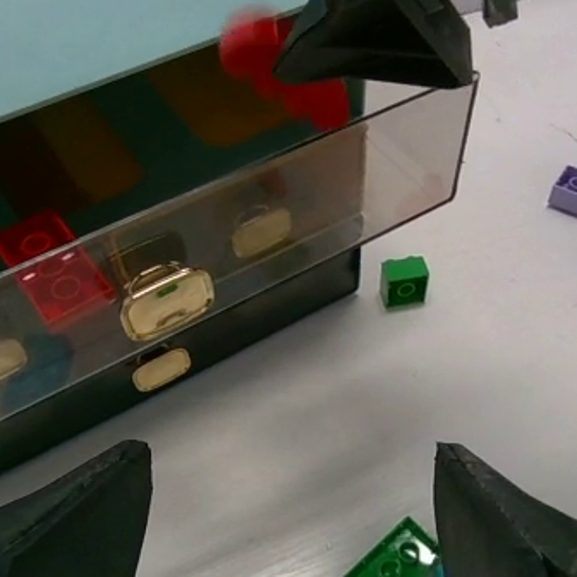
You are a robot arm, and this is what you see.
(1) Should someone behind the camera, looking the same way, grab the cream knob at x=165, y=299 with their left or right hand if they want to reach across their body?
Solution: Right
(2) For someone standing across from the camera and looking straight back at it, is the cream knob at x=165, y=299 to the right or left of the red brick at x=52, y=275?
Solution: Left
